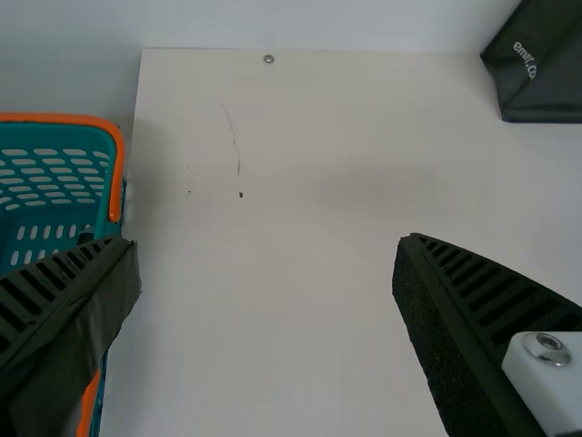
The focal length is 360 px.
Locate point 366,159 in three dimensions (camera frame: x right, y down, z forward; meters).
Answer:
(0.093, -0.065, 0.439)

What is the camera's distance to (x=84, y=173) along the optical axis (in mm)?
452

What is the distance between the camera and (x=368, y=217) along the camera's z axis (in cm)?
40.9

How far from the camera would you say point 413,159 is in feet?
1.457

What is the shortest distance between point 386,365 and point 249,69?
398 millimetres

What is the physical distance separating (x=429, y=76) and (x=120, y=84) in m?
0.454

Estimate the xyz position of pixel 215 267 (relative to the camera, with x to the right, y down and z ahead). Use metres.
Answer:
(-0.079, 0.057, 0.373)

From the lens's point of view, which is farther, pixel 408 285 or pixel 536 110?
pixel 536 110

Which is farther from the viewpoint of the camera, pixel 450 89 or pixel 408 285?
pixel 450 89

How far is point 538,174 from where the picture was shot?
1.476 ft

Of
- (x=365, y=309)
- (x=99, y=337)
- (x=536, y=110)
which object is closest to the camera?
(x=99, y=337)

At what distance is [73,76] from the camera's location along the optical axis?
1.668 feet

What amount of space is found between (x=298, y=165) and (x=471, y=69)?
1.006 feet

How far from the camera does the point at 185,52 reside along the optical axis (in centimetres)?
48.2

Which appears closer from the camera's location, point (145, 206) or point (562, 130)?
point (145, 206)

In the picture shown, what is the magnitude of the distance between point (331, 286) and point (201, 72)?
32.5cm

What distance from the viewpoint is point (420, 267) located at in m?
0.095

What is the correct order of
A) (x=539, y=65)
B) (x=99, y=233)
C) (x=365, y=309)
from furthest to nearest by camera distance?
(x=539, y=65)
(x=365, y=309)
(x=99, y=233)

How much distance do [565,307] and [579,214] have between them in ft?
1.522

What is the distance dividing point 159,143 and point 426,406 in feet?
1.326

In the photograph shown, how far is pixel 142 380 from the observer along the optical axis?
32.6 cm

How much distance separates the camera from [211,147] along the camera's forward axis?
1.407 feet

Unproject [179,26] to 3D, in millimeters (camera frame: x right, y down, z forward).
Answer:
(-143, -239, 452)
